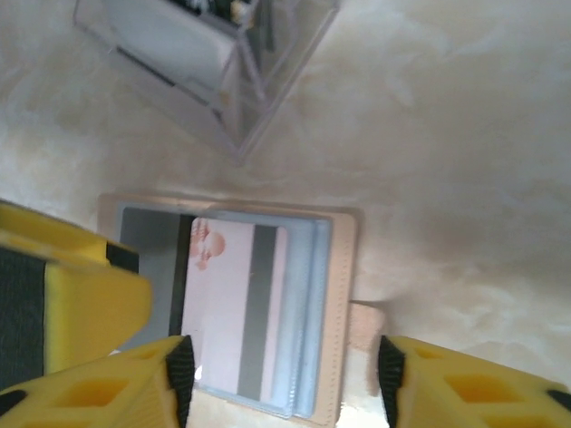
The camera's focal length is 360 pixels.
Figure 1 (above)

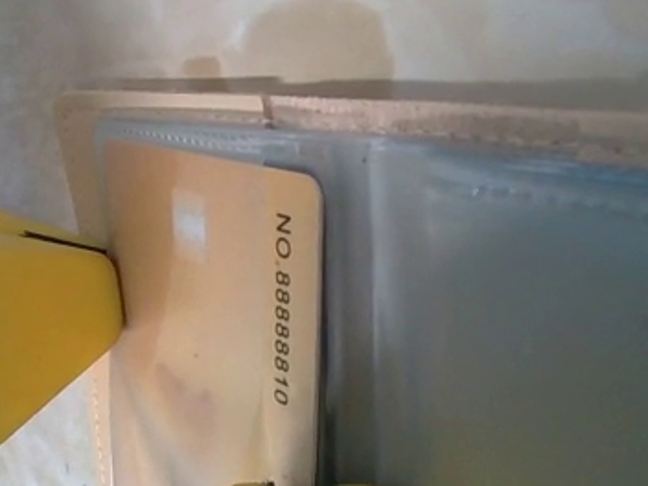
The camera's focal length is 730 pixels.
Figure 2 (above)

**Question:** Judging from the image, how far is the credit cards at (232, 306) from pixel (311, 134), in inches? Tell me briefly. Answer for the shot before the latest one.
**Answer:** About 3.8 in, straight-line.

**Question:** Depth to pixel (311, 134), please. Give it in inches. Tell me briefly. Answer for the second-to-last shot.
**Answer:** Depth: 7.1 in.

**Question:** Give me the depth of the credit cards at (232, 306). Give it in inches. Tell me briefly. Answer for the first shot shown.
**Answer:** It's roughly 7.2 in from the lens.

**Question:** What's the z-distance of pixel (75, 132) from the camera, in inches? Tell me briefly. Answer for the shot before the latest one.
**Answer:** Roughly 9.5 in.

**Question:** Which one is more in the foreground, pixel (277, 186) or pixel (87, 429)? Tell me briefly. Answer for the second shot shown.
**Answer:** Pixel (277, 186), by the look of it.

